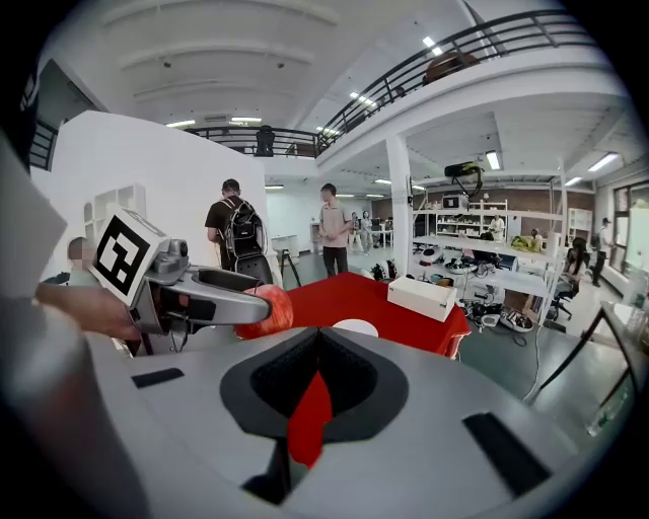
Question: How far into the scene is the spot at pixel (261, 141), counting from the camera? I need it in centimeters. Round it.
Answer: About 325 cm

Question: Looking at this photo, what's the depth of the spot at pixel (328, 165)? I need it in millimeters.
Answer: About 3488 mm

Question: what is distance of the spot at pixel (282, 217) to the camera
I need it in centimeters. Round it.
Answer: About 476 cm

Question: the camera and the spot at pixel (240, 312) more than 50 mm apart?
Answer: Yes

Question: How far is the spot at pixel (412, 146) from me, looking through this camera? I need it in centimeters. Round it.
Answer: About 264 cm

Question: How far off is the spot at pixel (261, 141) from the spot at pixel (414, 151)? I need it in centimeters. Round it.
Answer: About 379 cm

